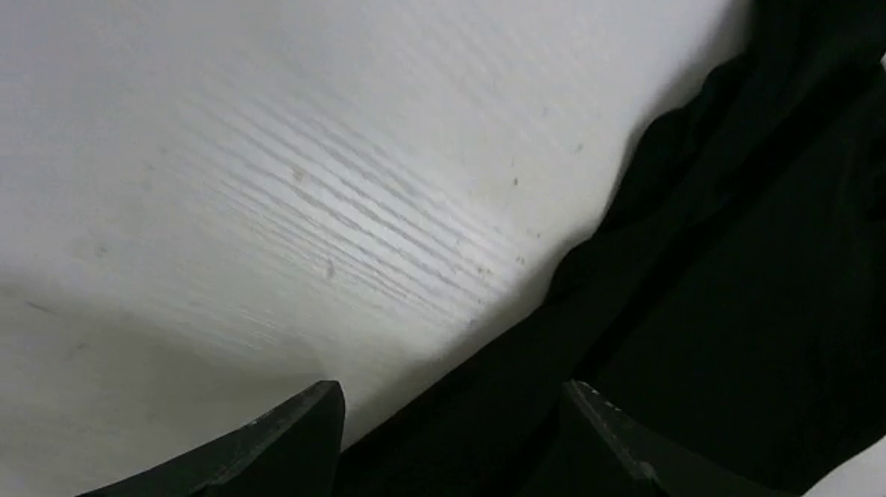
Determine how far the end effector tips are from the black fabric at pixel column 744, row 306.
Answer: It measures 16.4 centimetres.
